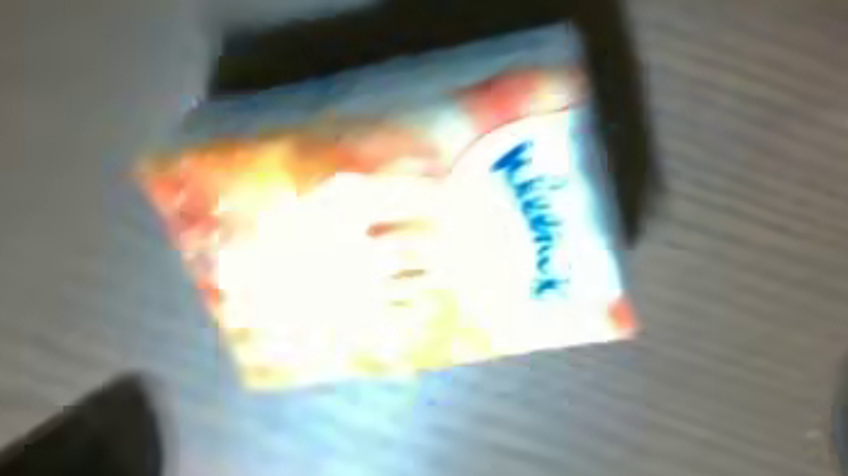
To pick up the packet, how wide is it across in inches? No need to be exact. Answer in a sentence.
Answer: It measures about 3 inches.
